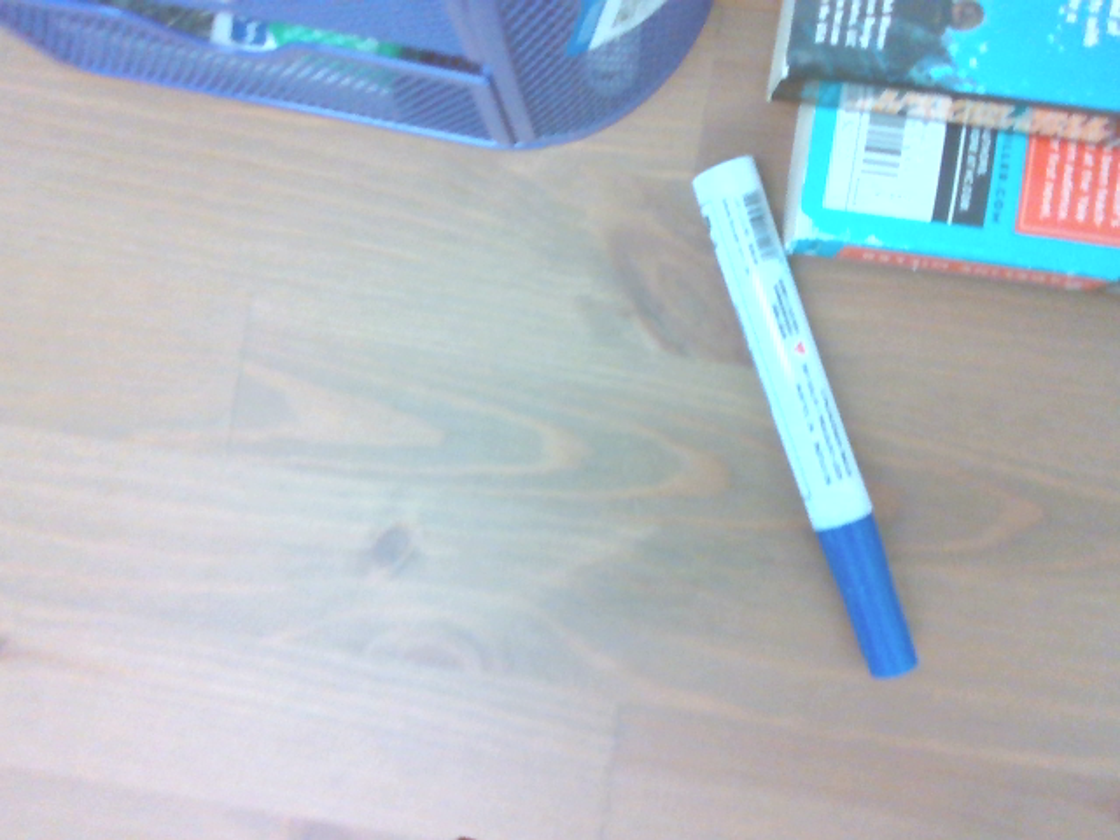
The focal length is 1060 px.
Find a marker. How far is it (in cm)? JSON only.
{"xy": [805, 412], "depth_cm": 27.1}
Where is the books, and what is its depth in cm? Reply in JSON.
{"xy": [954, 158], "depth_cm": 25.8}
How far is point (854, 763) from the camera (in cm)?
28.7
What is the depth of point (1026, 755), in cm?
28.5
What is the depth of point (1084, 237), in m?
0.257
